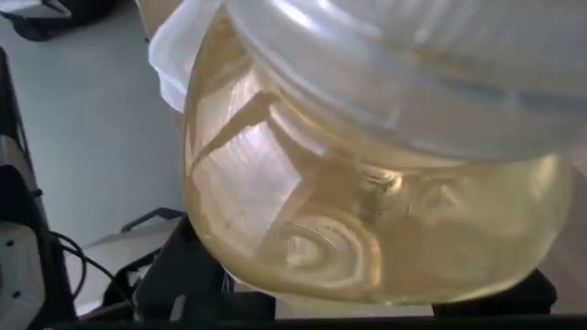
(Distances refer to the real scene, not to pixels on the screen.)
Report the point-to-point distance between the spot at pixel x=195, y=20 and the spot at pixel x=104, y=38.
1.72 metres
Which lies at a shorter distance from the camera: the spot at pixel x=579, y=183 or the spot at pixel x=114, y=178?
the spot at pixel x=579, y=183
I need to know which is nearer the camera, the spot at pixel x=104, y=38 or the spot at pixel x=195, y=20.
the spot at pixel x=195, y=20
